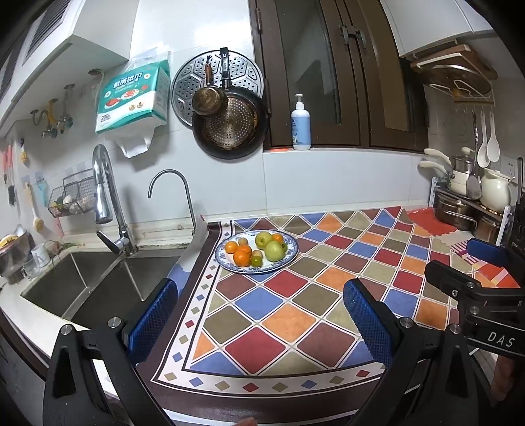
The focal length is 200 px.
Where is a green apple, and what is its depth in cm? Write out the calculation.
Position in the image: (274, 252)
Edge pixels: (268, 242), (279, 259)
Size in the image = sqrt((279 - 268)^2 + (259 - 242)^2) = 20 px
Actual size ≈ 4.9 cm
Depth = focal length * actual size / size in the image = 200 * 4.9 / 20 = 49.0 cm
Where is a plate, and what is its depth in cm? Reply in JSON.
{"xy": [225, 259], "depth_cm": 49.7}
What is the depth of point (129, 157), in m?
0.531
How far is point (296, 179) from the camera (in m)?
0.635
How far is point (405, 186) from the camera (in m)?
0.647
